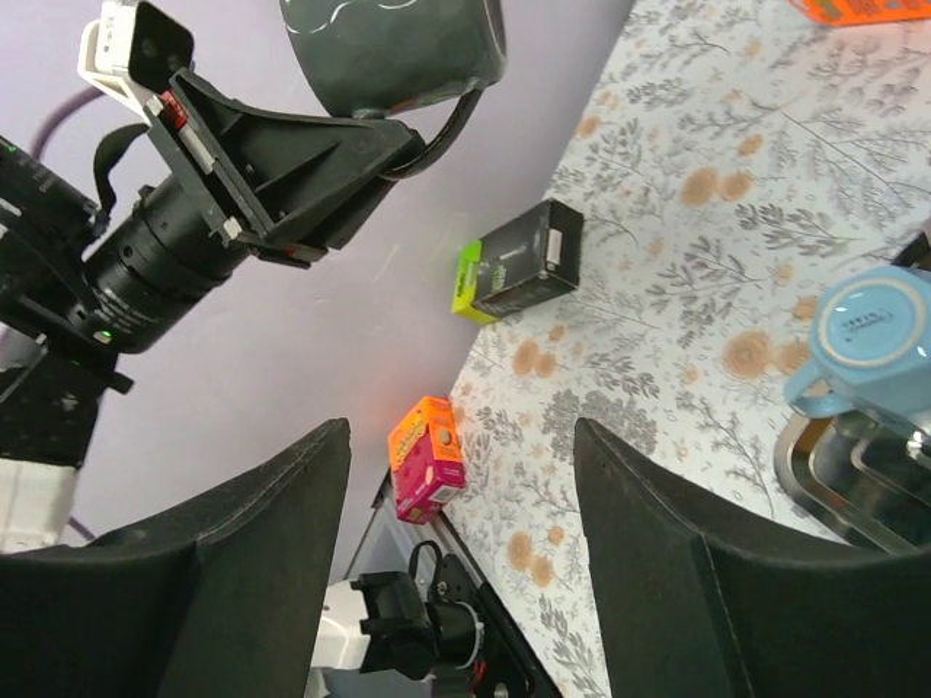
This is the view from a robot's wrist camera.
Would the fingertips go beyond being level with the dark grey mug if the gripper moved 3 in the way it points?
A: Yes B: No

B: No

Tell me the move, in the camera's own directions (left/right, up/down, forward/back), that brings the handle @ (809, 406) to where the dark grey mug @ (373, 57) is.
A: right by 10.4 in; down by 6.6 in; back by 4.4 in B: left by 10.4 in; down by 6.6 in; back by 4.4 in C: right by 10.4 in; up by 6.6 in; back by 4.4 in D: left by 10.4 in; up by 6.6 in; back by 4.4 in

D: left by 10.4 in; up by 6.6 in; back by 4.4 in

